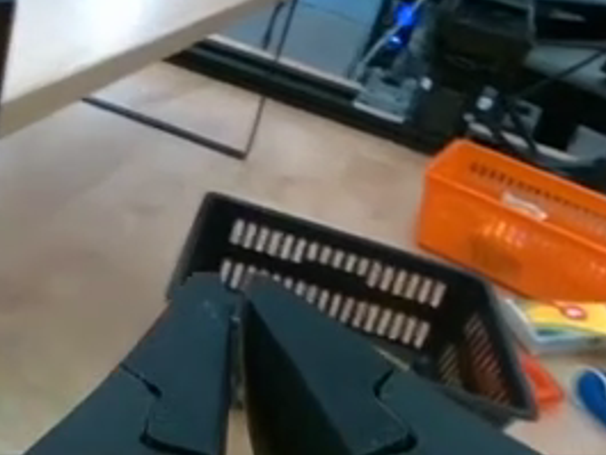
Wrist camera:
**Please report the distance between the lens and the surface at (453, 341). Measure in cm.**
40.6

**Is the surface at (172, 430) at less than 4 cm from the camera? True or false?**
False.

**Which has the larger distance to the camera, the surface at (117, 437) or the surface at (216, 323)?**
surface at (216, 323)

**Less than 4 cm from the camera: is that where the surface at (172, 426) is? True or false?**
False.

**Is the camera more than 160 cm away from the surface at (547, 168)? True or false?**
False.

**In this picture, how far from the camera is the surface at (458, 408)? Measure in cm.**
7.2

